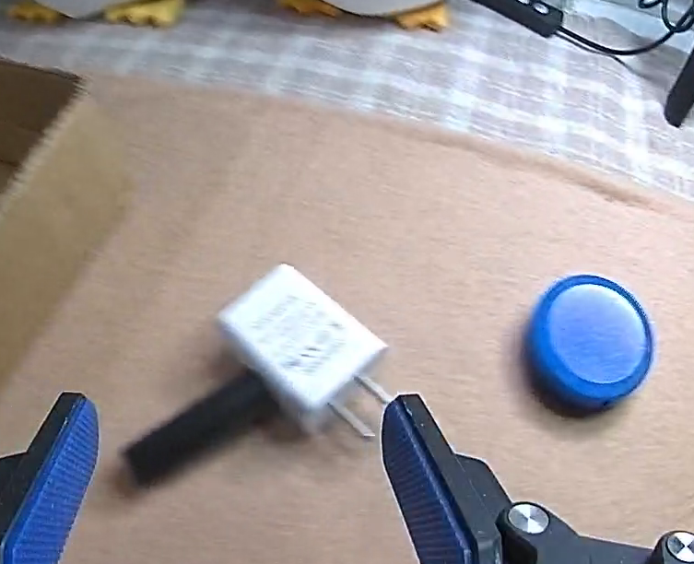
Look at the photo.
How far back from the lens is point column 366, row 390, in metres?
0.192 m.
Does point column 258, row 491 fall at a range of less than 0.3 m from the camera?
Yes.
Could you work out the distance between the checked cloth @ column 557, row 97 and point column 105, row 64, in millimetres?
259 mm.
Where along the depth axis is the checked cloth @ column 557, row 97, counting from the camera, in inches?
10.8 in.
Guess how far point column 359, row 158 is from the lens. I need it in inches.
9.8 in.
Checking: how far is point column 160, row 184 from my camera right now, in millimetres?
244 mm.
